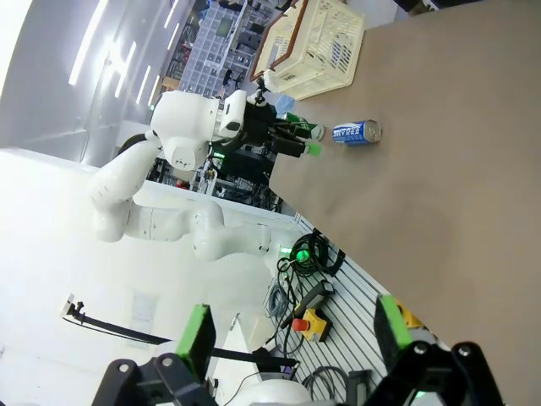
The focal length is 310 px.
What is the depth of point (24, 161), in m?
1.101
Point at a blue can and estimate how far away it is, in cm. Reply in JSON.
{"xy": [357, 132], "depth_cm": 67.9}
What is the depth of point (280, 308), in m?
1.075
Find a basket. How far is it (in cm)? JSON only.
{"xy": [313, 43], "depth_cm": 74.2}
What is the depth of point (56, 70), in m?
2.218
